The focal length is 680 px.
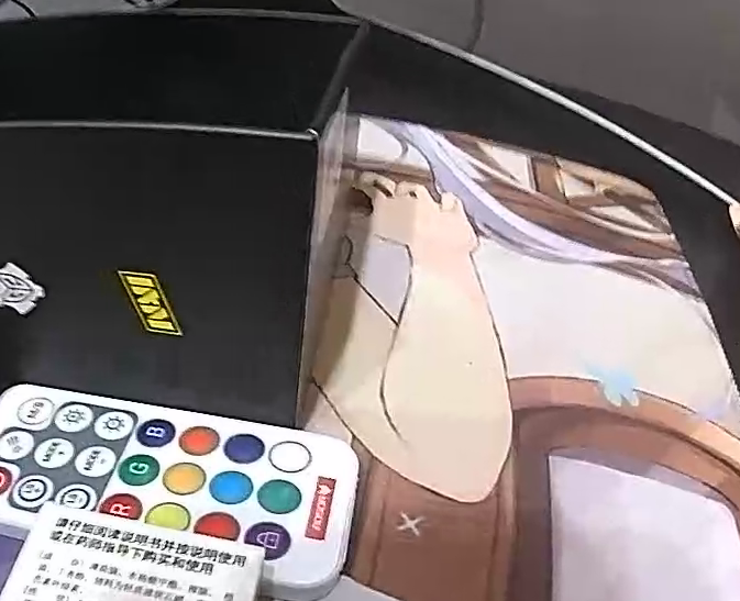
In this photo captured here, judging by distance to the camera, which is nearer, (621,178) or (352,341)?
(352,341)

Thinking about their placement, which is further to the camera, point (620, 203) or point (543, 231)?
point (620, 203)

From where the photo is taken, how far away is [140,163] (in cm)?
11.4

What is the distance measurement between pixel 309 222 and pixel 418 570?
0.071 meters

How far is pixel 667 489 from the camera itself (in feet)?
0.519

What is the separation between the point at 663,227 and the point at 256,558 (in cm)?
25.4

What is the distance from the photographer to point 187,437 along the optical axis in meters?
0.139

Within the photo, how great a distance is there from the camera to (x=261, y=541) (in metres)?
0.120

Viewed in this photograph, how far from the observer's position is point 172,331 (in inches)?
5.28

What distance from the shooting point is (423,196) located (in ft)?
0.889

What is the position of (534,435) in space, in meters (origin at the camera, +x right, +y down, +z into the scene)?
(0.043, 0.032, 0.166)

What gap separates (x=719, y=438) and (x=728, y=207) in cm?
18.5

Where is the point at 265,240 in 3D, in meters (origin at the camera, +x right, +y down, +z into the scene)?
(-0.018, -0.011, 0.120)

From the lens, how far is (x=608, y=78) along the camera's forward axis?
19.56 inches

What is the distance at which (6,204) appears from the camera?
0.394ft

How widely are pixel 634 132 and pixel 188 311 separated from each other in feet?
1.281

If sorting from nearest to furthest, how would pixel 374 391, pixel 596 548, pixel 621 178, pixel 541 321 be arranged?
pixel 596 548 → pixel 374 391 → pixel 541 321 → pixel 621 178
